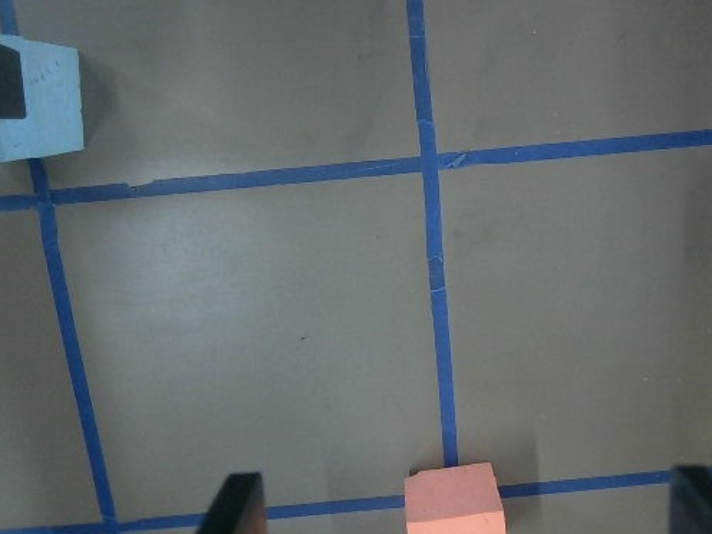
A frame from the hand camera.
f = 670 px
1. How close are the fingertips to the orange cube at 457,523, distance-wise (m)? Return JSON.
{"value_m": 0.278}
